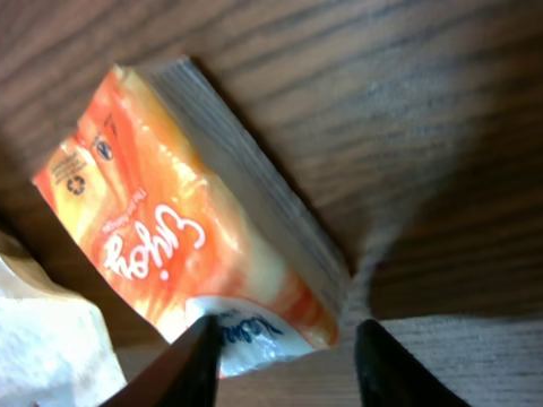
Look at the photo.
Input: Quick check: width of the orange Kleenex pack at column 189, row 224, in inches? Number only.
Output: 2.2
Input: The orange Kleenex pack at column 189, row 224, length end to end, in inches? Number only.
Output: 3.0
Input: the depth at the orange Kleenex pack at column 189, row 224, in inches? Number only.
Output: 3.2
